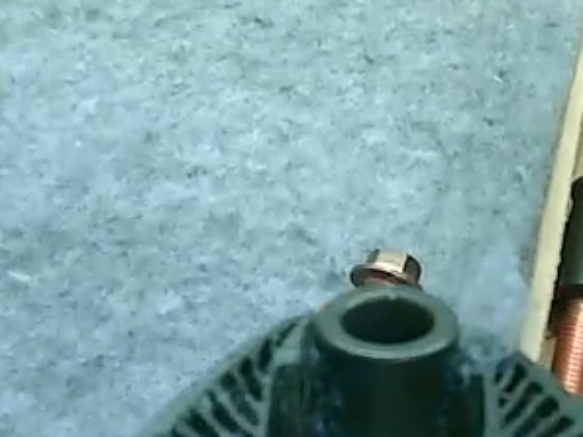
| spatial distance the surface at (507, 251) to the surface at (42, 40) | 18 cm |
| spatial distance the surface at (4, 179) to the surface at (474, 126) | 15 cm |
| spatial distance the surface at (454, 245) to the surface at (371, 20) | 10 cm |
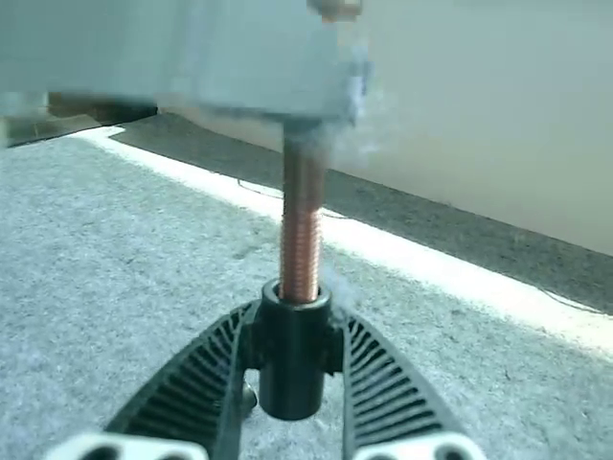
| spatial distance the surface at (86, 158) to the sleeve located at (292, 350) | 56 cm |
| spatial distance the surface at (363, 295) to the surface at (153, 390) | 27 cm |
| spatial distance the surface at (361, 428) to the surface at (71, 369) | 26 cm |
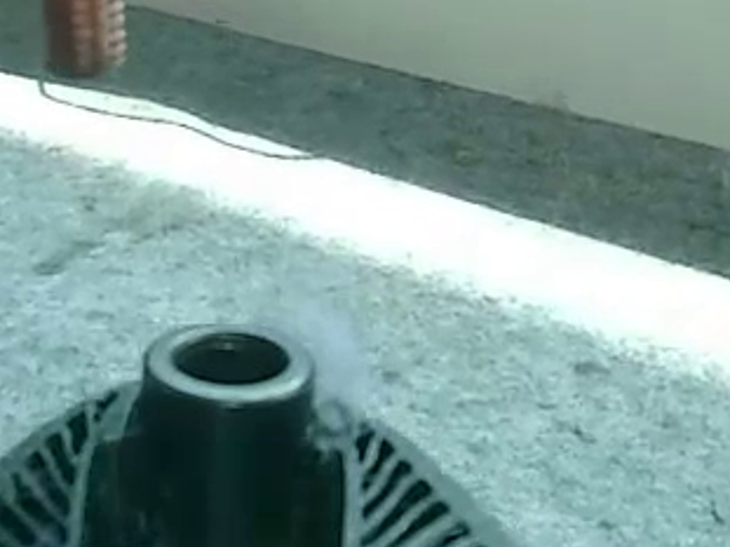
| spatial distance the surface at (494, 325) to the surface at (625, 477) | 7 cm |
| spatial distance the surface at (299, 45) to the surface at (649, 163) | 20 cm |
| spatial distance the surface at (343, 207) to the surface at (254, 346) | 31 cm |
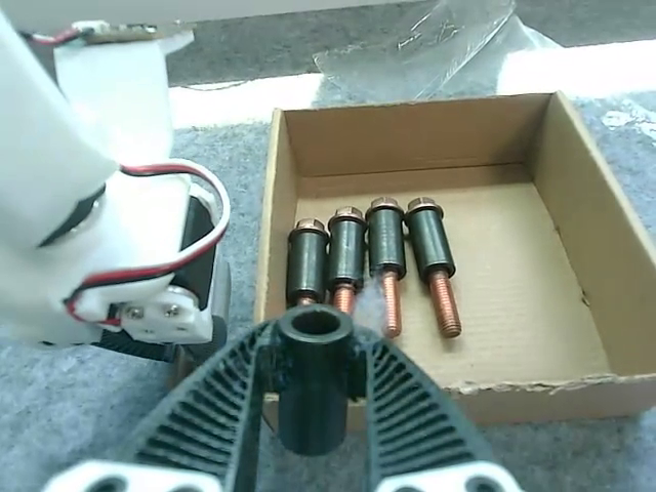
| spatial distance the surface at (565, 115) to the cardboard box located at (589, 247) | 7 cm |
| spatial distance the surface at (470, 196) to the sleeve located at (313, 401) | 18 cm |
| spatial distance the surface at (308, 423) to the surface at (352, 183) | 18 cm |
